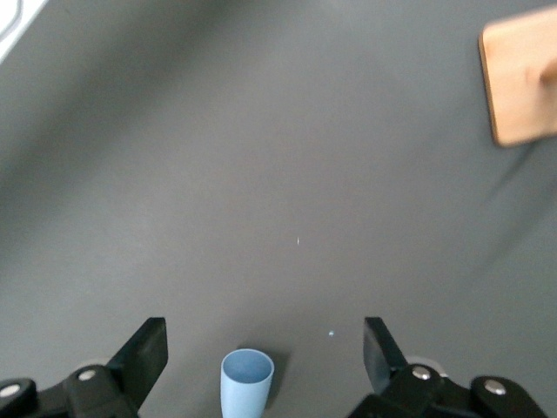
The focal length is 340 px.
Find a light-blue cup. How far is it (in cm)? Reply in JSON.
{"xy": [246, 369], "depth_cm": 51.9}
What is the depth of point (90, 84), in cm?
49.3
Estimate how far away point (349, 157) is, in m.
0.495
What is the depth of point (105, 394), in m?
0.094
